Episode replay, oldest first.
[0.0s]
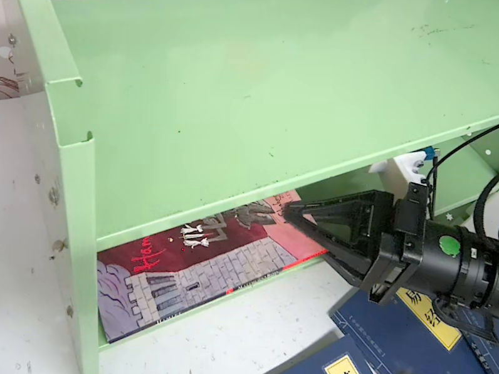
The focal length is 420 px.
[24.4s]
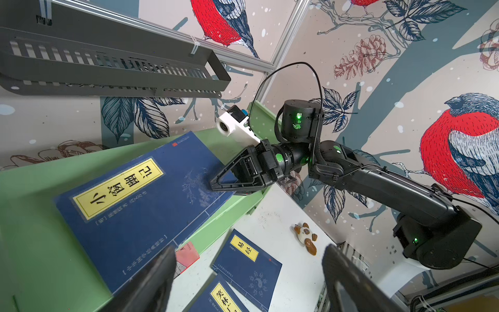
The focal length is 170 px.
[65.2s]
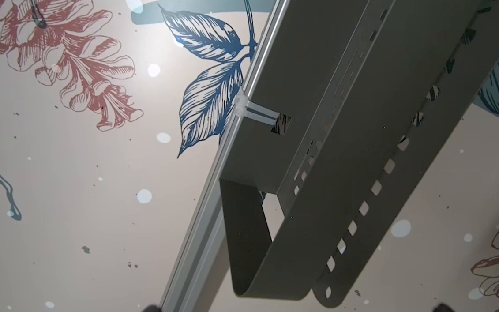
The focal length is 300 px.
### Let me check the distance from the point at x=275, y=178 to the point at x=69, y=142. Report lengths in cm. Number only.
21.8

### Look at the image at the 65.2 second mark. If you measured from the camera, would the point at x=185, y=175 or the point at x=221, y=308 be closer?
point at x=185, y=175

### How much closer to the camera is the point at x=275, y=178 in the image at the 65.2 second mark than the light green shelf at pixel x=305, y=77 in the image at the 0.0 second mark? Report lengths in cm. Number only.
4.2

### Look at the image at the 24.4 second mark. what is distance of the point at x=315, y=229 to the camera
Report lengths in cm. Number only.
78.5

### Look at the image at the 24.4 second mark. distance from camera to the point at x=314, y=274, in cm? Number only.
61.5

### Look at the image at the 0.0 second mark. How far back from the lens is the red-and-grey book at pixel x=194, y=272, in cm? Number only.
36.1

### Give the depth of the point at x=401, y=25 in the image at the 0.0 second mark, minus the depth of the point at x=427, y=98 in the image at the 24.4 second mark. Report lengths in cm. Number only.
-14.7

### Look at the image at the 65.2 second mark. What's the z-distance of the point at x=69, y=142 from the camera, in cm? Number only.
33.8

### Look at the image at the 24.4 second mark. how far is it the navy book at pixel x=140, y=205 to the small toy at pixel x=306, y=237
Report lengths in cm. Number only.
64.0

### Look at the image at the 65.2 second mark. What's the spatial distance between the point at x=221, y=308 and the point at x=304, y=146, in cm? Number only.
25.5

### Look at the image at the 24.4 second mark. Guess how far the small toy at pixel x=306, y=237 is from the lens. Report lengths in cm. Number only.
68.9

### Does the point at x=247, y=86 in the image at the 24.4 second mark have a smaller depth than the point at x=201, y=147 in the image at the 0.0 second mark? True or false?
False.

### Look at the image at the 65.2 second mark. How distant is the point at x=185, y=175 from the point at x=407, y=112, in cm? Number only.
26.2

